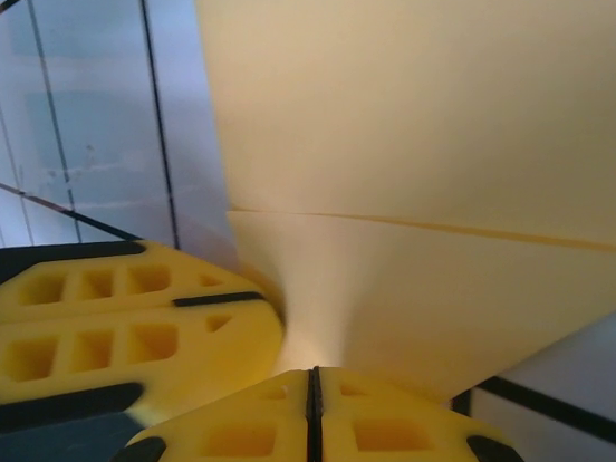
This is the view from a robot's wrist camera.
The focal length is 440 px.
### Would you say the point at column 544, row 334 is behind the point at column 239, row 173, depth-wise, from the camera's view? Return JSON.
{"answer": false}

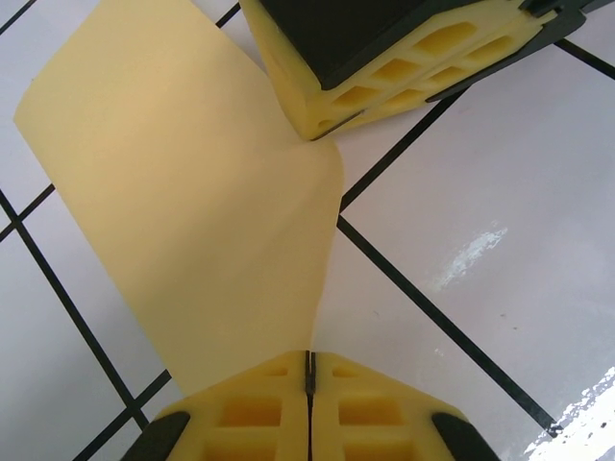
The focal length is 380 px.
### Would you say the point at column 463, row 50 is behind the point at column 126, row 432, depth-wise, from the camera's view? Return JSON.
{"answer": false}

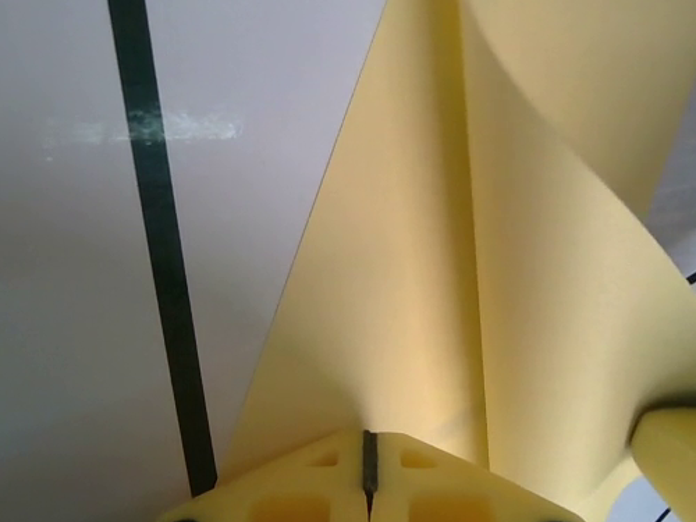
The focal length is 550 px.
### Would you say the point at column 650, row 29 is behind the point at column 366, row 333, depth-wise, from the camera's view? Return JSON.
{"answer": true}

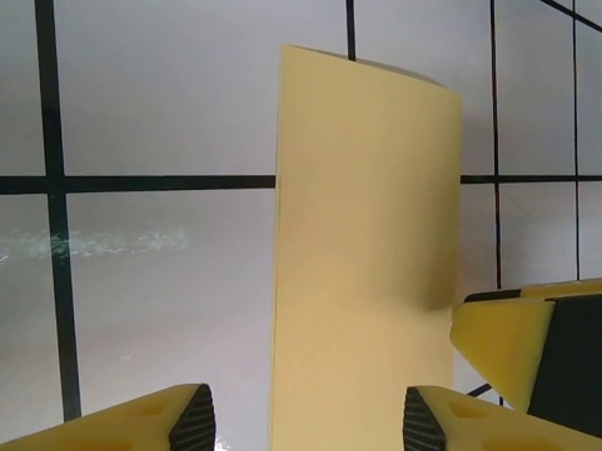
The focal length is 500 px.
### Would you say the point at column 44, row 421 is behind the point at column 277, row 39, depth-wise, from the camera's view? Return JSON.
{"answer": false}

